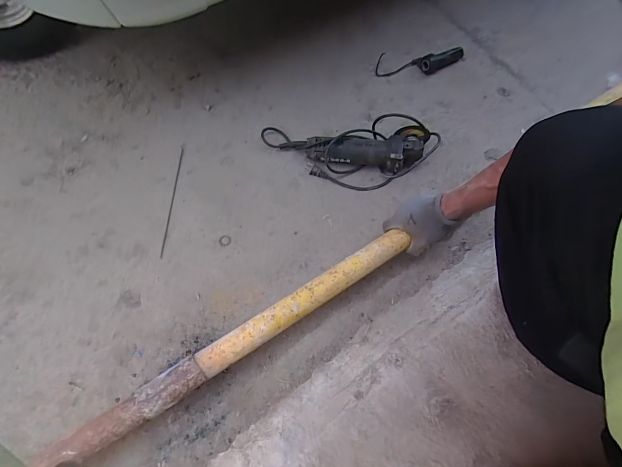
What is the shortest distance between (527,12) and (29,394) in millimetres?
1636

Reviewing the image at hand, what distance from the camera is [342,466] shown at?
52.4cm

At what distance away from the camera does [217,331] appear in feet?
2.142

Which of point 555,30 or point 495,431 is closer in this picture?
point 495,431

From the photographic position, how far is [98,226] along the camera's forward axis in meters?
0.727

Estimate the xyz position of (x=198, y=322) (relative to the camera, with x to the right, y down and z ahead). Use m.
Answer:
(-0.223, 0.176, 0.656)

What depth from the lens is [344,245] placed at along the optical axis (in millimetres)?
721

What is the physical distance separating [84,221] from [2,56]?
626 mm

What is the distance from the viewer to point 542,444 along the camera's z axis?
505mm

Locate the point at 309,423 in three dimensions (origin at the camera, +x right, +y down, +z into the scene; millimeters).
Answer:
(-3, 323, 563)

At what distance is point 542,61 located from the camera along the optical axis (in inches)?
39.77

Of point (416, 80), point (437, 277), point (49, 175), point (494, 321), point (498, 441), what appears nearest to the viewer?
point (498, 441)

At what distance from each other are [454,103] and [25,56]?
121.3 cm

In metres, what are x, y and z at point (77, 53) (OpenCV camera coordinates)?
(-0.667, -0.514, 0.948)

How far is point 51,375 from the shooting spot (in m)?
0.620

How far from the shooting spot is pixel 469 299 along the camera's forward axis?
0.650 metres

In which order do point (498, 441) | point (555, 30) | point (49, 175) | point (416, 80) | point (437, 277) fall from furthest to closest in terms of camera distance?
point (555, 30)
point (416, 80)
point (49, 175)
point (437, 277)
point (498, 441)

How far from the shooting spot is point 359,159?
0.778 m

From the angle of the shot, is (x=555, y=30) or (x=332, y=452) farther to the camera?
(x=555, y=30)

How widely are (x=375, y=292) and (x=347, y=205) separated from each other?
20.8cm

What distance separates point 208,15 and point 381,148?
50.0 centimetres

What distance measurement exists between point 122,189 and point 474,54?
1043 millimetres

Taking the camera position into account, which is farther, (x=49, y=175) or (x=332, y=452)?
(x=49, y=175)
